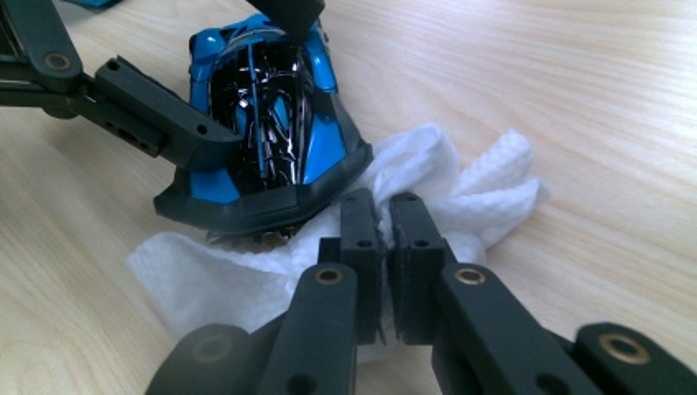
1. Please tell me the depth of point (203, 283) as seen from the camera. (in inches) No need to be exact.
3 in.
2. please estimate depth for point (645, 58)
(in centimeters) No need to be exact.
16 cm.
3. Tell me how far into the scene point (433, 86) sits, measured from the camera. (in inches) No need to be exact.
7 in.
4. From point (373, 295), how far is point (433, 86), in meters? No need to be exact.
0.13 m.
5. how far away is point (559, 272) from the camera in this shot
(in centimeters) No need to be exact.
11 cm.
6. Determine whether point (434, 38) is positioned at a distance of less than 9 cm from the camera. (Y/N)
N.
